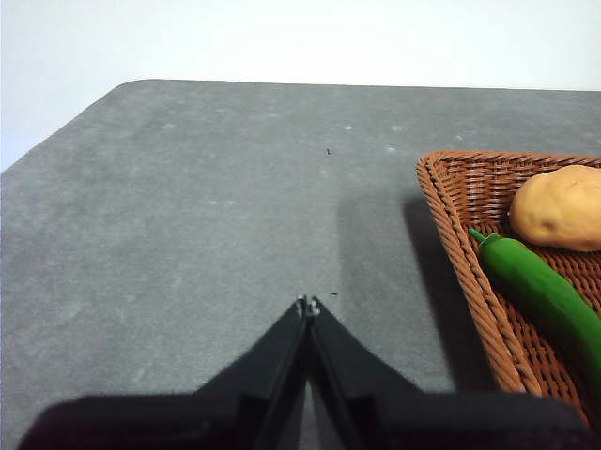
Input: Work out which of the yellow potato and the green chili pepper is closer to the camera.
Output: the green chili pepper
